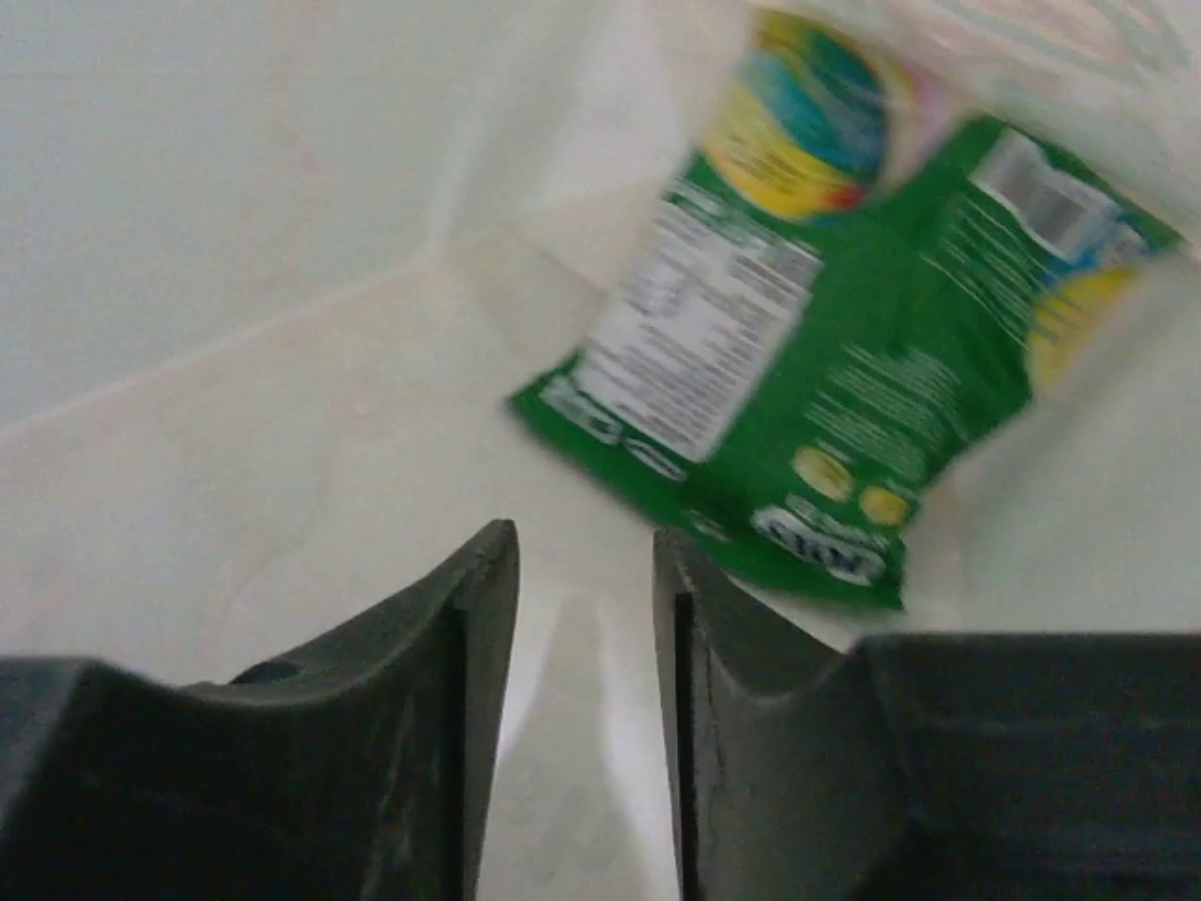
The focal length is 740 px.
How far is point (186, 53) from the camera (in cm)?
28.8
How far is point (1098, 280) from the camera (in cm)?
21.7
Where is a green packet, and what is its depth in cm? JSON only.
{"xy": [877, 267], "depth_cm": 22.7}
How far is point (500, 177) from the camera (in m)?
0.30
